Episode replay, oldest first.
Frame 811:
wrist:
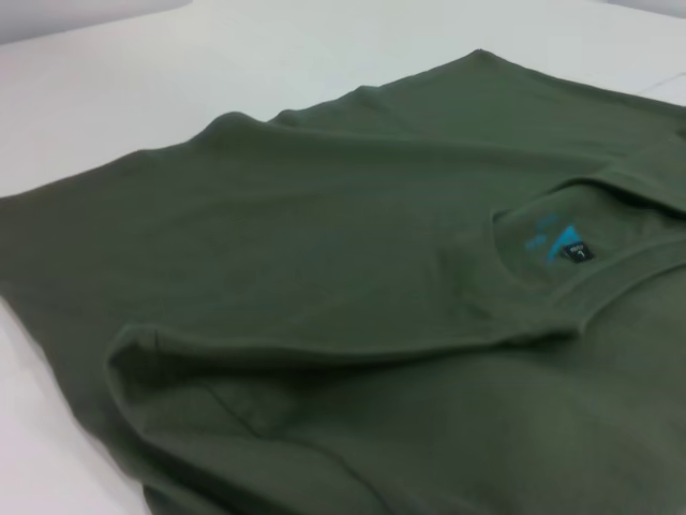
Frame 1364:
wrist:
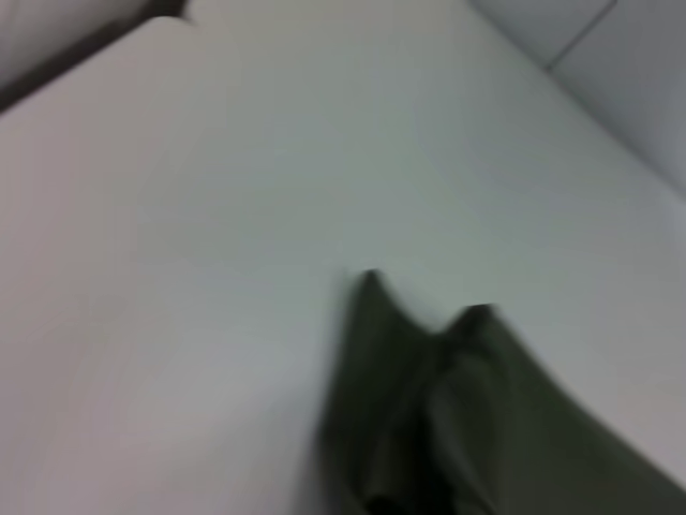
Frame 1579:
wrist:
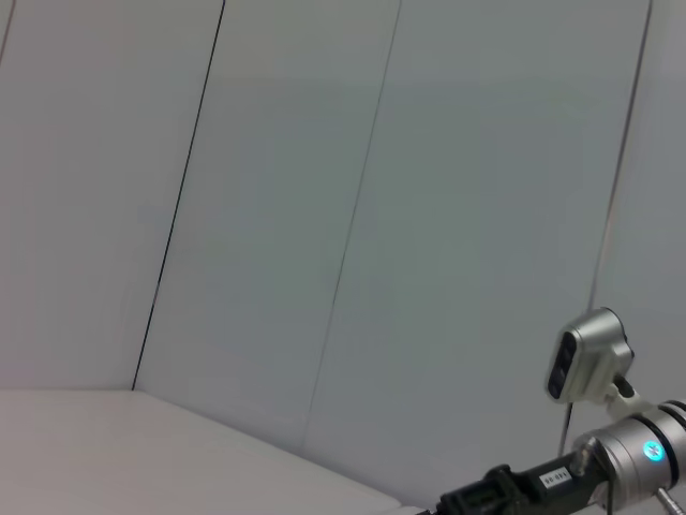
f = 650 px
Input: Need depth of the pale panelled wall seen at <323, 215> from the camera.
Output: 1088 mm
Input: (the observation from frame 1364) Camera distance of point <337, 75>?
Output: 534 mm
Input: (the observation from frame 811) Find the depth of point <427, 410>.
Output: 282 mm
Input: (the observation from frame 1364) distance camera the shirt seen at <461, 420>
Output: 354 mm
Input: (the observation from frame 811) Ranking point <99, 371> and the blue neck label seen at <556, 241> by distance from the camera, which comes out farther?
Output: the blue neck label seen at <556, 241>
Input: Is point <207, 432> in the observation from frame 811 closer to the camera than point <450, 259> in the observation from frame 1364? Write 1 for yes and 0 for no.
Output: 1
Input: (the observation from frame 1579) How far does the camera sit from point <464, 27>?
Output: 1010 mm
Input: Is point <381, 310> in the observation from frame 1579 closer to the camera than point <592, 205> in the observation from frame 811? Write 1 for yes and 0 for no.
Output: 0
